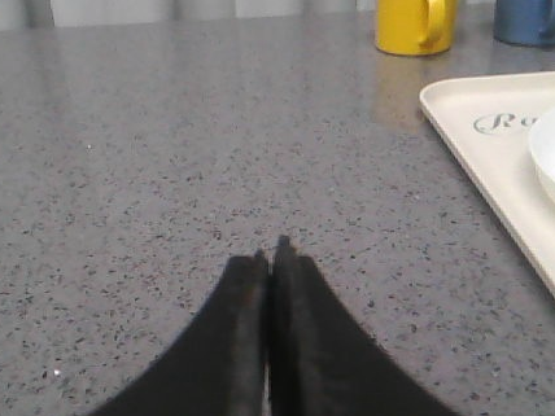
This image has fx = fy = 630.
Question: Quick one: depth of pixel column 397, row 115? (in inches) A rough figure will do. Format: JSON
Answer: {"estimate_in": 17}

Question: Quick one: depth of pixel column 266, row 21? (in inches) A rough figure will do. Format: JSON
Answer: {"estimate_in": 27}

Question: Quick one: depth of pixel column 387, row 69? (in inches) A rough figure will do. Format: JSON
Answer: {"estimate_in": 20}

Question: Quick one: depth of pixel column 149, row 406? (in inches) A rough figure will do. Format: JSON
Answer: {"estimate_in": 3}

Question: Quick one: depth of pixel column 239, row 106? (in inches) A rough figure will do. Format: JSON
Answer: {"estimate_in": 18}

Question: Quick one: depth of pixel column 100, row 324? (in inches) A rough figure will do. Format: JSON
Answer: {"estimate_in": 10}

